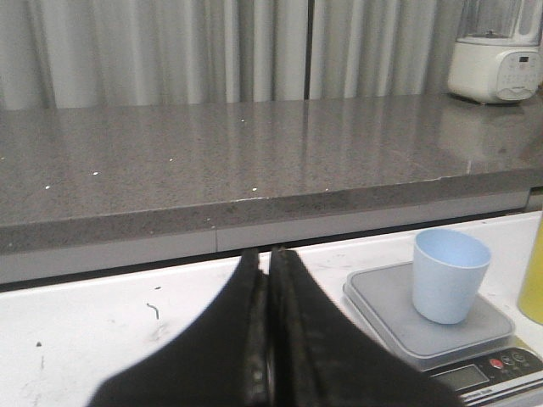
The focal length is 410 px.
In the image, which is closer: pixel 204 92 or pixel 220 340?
pixel 220 340

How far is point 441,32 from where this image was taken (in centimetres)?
130.6

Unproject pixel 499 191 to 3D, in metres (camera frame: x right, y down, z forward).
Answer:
(0.398, 0.011, 0.735)

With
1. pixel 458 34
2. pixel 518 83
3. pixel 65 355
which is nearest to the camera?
pixel 65 355

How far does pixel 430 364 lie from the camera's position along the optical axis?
414 mm

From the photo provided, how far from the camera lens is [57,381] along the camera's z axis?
41.9 cm

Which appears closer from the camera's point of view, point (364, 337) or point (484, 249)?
point (364, 337)

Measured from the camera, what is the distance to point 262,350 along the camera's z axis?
3.06 inches

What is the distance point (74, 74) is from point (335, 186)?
2.532 ft

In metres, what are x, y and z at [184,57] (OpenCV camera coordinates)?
(-0.235, -0.341, 1.118)

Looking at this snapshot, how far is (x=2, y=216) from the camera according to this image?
0.54 metres

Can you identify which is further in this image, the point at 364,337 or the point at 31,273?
the point at 31,273

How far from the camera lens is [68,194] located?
23.52 inches

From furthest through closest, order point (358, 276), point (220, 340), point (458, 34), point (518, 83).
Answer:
1. point (458, 34)
2. point (518, 83)
3. point (358, 276)
4. point (220, 340)

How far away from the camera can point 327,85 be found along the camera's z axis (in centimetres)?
128.2

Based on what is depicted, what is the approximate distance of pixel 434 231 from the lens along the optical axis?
0.47 m

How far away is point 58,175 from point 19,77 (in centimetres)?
51.5

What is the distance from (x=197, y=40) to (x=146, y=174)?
0.57m

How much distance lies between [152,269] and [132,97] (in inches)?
26.06

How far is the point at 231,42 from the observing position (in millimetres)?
1134

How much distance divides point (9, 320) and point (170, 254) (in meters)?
0.20

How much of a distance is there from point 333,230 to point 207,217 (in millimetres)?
212

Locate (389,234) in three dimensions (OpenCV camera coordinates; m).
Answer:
(0.197, 0.084, 0.702)
